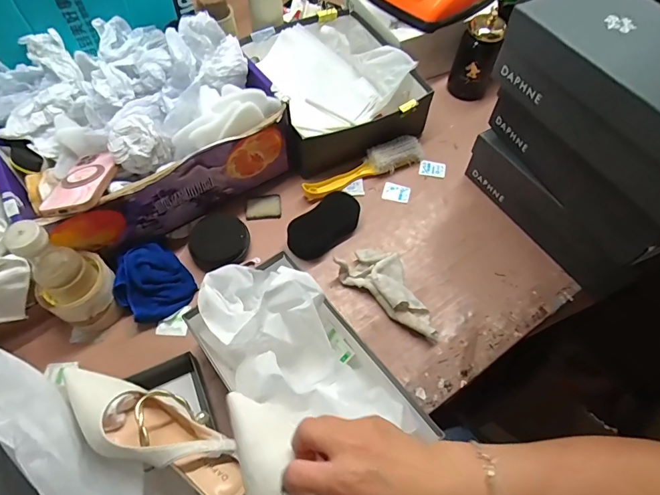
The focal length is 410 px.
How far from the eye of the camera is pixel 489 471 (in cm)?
30.6

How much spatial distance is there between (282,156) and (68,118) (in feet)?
1.06

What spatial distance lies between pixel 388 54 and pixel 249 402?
642 mm

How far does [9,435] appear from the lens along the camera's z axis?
35.3cm

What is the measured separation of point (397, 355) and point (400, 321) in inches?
1.84

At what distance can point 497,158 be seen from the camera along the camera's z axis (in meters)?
0.65

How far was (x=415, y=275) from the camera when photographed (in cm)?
62.8

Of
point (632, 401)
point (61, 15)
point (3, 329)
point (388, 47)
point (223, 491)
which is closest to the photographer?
point (223, 491)

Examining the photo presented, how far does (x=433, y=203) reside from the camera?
71.3 cm

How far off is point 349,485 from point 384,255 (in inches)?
15.12

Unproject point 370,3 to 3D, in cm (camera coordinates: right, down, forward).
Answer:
(7.9, -48.1, 81.2)

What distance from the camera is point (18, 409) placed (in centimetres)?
41.6

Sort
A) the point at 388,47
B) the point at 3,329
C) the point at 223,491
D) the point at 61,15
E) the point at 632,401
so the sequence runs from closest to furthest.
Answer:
the point at 223,491 → the point at 3,329 → the point at 61,15 → the point at 388,47 → the point at 632,401

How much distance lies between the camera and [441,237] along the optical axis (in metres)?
0.67

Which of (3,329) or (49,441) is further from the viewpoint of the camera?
(3,329)

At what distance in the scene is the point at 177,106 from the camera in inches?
22.70

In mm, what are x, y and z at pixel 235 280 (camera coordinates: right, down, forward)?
(-119, 42, 511)

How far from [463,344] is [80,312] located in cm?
52.0

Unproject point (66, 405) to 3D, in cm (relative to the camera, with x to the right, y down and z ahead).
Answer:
(-30.3, 18.1, 46.4)

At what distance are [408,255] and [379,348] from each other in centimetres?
15.5

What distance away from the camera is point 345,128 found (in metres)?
0.76

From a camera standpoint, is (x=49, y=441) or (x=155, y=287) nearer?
(x=49, y=441)
